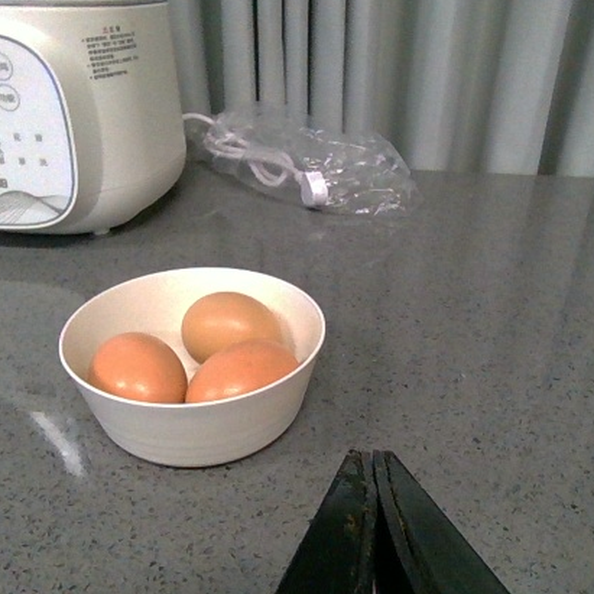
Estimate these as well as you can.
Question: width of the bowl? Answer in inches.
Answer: That'd be about 4.1in.

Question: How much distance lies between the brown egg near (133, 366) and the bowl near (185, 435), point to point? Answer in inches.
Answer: I get 1.6in.

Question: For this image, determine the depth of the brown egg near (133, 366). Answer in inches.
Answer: Maybe 9.6in.

